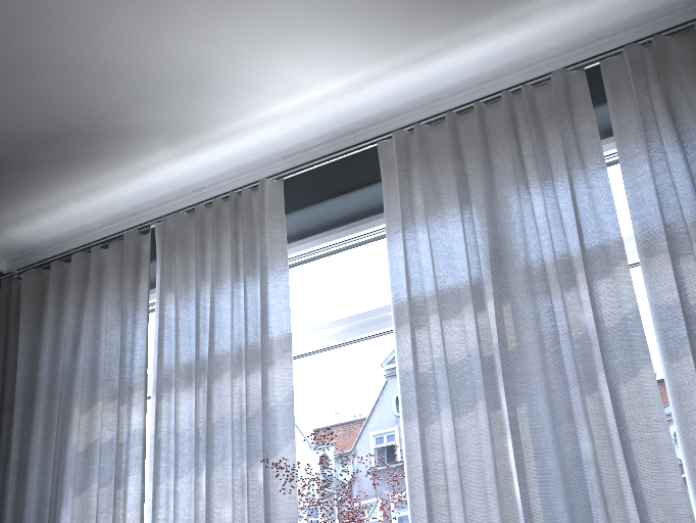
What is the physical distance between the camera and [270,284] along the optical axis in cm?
356

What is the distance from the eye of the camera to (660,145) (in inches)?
117

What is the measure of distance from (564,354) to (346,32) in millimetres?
1428

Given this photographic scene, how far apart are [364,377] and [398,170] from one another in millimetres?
858

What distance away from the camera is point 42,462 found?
3828 millimetres

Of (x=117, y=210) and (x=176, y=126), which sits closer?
(x=176, y=126)

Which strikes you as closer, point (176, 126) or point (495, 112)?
point (495, 112)

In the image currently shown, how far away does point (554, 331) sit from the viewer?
113 inches

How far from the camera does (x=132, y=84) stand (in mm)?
3560

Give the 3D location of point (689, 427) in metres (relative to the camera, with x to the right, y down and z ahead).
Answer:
(1.00, 0.48, 2.59)

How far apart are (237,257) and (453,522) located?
1.44m

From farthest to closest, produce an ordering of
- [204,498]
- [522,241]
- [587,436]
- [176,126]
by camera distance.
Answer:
[176,126] → [204,498] → [522,241] → [587,436]

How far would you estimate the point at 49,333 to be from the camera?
410cm

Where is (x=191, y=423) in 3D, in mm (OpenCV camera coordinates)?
(-609, 630, 3511)

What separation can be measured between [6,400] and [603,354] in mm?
2702

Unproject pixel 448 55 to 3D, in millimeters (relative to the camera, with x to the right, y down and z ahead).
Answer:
(388, -789, 3517)

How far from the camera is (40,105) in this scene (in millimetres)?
3643

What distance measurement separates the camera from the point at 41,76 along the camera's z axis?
349 centimetres

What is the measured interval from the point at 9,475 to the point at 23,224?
1.22 meters

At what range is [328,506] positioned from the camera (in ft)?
10.4

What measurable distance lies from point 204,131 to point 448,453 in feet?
5.74

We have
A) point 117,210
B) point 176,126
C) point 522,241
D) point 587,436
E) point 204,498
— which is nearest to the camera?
point 587,436

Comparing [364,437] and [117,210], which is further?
[117,210]
